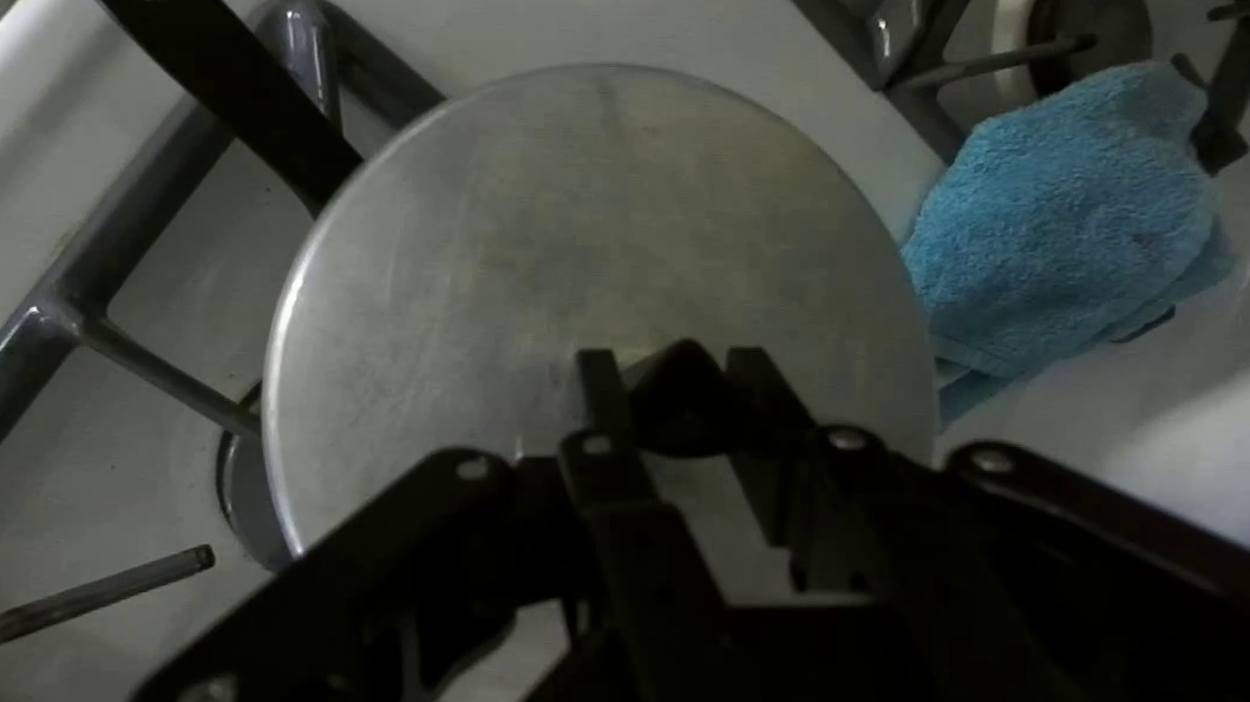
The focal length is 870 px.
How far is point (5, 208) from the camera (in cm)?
26.0
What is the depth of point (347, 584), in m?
0.097
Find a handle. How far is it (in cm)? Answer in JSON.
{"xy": [210, 48], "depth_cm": 20.6}
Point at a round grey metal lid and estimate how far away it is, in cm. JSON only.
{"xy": [517, 261], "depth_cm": 18.4}
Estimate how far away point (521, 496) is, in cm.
12.3
